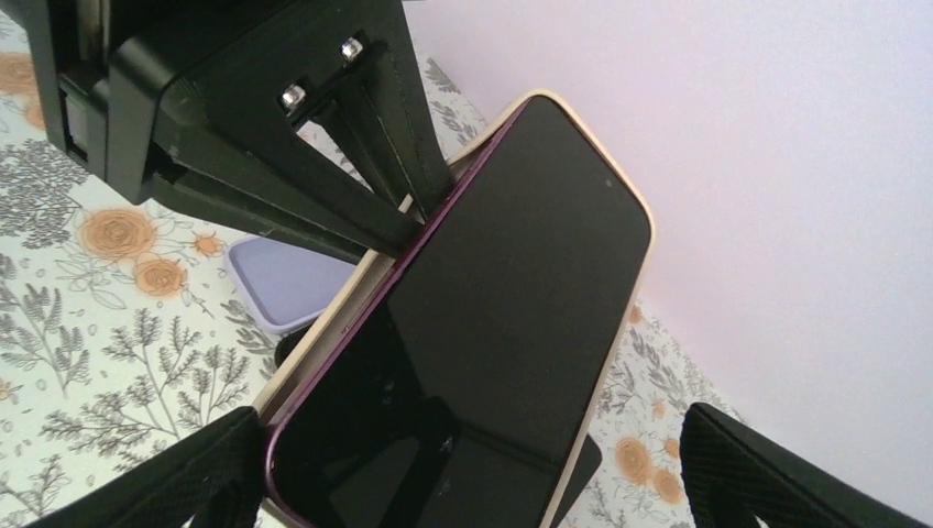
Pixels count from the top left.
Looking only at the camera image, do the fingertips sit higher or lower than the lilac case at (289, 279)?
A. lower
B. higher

A.

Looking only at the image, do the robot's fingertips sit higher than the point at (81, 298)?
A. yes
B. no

B.

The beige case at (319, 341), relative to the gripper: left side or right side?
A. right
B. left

B.

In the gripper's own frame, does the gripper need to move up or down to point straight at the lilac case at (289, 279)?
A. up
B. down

B.

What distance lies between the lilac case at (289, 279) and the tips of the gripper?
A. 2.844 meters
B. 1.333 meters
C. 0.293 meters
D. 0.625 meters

C.

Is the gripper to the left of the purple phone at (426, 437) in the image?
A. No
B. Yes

A.

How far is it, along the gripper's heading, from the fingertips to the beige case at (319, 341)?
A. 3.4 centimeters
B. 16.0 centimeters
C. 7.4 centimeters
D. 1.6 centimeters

D.

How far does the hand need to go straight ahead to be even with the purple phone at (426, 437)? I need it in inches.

0.3 inches

